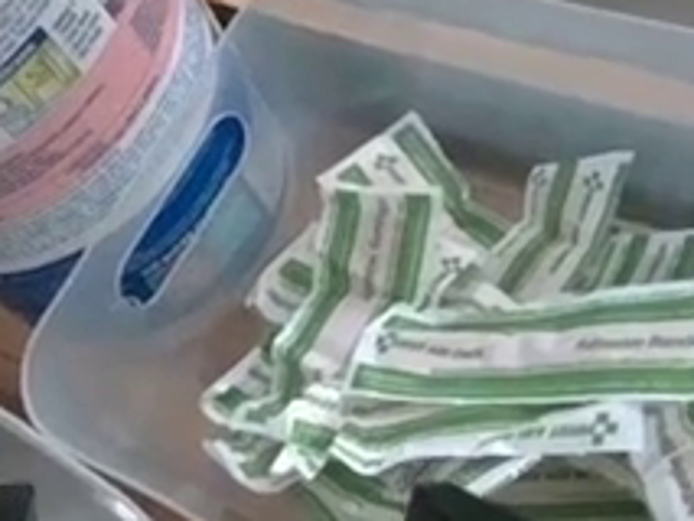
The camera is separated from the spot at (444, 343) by 25.1 centimeters.
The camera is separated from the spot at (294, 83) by 29.1 centimeters.
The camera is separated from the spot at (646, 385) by 21.6 centimeters.
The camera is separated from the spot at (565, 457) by 22.1 centimeters.
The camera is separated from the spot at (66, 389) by 25.1 centimeters.
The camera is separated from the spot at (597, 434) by 21.4 centimeters.
